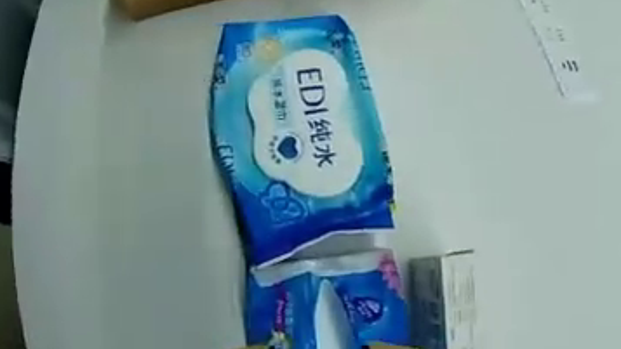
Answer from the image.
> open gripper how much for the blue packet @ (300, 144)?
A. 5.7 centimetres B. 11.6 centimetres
B
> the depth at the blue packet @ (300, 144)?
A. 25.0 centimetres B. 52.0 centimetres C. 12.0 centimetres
A
